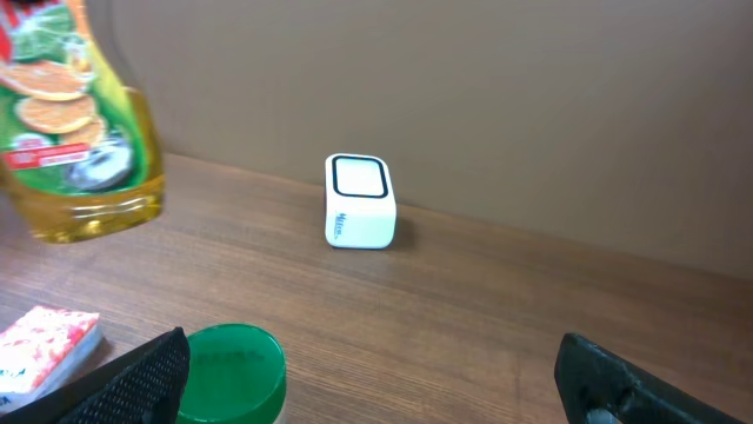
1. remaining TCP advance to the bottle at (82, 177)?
~8.3 cm
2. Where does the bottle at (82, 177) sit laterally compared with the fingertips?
Left: 12.6 cm
